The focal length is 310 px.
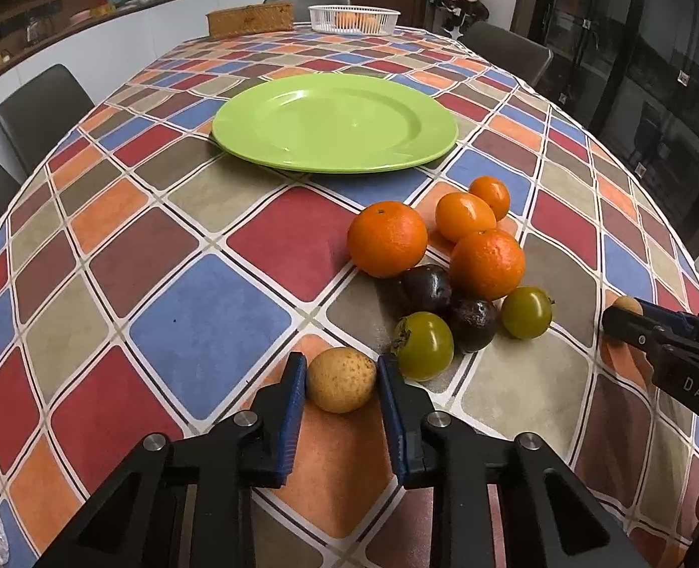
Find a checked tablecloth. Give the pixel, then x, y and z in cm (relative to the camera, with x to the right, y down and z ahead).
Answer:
(210, 314), at (-7.0, 1.5, 14.4)

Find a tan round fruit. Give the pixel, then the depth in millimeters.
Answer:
(341, 380), 108 millimeters

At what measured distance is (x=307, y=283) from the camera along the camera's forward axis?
15.8 cm

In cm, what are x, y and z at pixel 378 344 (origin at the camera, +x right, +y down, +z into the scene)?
(1.3, 2.8, 14.1)

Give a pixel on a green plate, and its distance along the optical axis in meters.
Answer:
(335, 121), 0.258 meters

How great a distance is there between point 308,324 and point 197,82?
452 millimetres

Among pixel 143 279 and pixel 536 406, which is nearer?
pixel 536 406

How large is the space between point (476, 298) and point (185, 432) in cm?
14.5

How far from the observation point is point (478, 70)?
1.599 ft

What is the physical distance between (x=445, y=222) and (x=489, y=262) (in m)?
0.043

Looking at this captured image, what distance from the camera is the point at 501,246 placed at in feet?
0.444

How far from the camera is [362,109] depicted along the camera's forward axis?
27.7 centimetres

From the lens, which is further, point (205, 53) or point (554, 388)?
point (205, 53)

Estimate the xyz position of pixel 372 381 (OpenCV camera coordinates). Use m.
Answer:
(0.009, 0.037, 0.115)

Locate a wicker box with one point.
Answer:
(250, 20)

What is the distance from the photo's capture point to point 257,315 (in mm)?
146

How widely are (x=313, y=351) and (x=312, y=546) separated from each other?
87mm

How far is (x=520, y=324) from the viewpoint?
0.440 feet

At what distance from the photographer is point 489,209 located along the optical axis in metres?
0.166

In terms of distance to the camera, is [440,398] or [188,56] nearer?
[440,398]

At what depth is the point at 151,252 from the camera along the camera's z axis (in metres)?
0.164

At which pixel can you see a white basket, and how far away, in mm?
(353, 19), 590 mm
